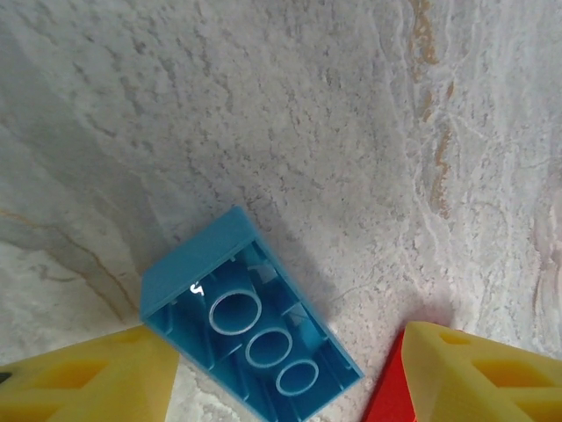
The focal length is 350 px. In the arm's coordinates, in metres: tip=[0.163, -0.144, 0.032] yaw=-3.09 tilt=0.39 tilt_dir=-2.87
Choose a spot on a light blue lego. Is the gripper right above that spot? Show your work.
Light blue lego: pixel (255, 333)
Where the gripper would land: (289, 339)
Error right in the image: about -0.010 m
Error up in the image: about 0.006 m
Image right, in the arm's axes = (cos(yaw), sin(yaw)) = (cos(-3.09), sin(-3.09)) = (-0.999, -0.052)
Image up, in the arm's axes = (-sin(yaw), cos(yaw)) = (0.052, -0.999)
Move = error right * image right + error up * image up = -0.010 * (-0.999, -0.052) + 0.006 * (0.052, -0.999) = (0.010, -0.005) m
New position = tip + move = (0.163, -0.144) + (0.010, -0.005) = (0.173, -0.149) m
Length of the move = sqrt(0.010^2 + (-0.005)^2) = 0.011 m
Lined up (within 0.02 m)? 0.011 < 0.02, so yes
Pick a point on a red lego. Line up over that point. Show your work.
Red lego: pixel (386, 406)
Where the gripper would land: (289, 339)
Error right in the image: about 0.049 m
Error up in the image: about -0.061 m
Image right, in the arm's axes = (cos(yaw), sin(yaw)) = (cos(-3.09), sin(-3.09)) = (-0.999, -0.052)
Image up, in the arm's axes = (-sin(yaw), cos(yaw)) = (0.052, -0.999)
Move = error right * image right + error up * image up = 0.049 * (-0.999, -0.052) + (-0.061) * (0.052, -0.999) = (-0.052, 0.058) m
New position = tip + move = (0.163, -0.144) + (-0.052, 0.058) = (0.111, -0.086) m
Length of the move = sqrt((-0.052)^2 + 0.058^2) = 0.078 m
Lined up to begin with (within 0.02 m)? 0.078 >= 0.02, so no
